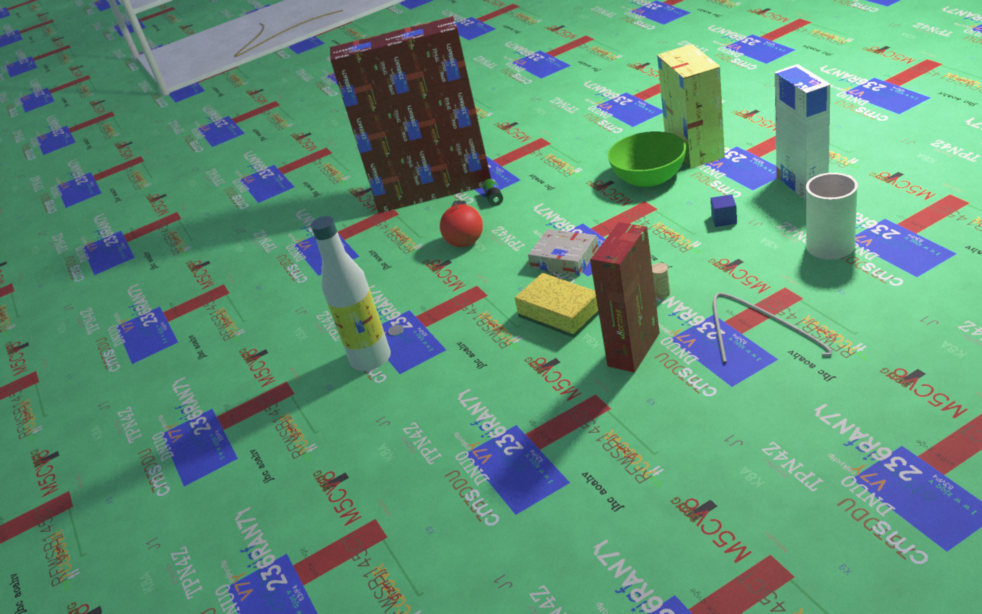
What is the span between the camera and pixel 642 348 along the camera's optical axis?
125.4 cm

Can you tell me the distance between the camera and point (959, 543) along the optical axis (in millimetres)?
962

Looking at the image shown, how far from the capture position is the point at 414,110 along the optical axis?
158.8 centimetres

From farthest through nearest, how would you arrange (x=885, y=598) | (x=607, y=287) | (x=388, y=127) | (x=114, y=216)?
1. (x=114, y=216)
2. (x=388, y=127)
3. (x=607, y=287)
4. (x=885, y=598)

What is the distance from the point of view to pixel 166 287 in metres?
1.637

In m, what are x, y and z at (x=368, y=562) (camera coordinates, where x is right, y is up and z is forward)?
(-0.138, -0.288, 1.089)

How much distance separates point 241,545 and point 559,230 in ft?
2.178

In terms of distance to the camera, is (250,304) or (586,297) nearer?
(586,297)

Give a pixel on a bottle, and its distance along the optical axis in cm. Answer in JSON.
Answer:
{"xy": [350, 301], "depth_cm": 128.4}

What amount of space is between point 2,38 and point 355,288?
228.2cm

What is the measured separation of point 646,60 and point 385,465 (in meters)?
1.125

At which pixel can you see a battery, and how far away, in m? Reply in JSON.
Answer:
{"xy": [492, 192], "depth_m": 1.622}

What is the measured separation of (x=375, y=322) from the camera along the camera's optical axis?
1.328m

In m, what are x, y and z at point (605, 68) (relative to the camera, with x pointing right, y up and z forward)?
(0.234, 0.486, 1.971)

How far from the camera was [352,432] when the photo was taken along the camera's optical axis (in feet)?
4.145

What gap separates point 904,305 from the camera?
4.094 ft

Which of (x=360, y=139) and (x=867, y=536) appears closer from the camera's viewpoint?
(x=867, y=536)

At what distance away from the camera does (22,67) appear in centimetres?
270.5

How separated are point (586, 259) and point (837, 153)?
1.528 ft
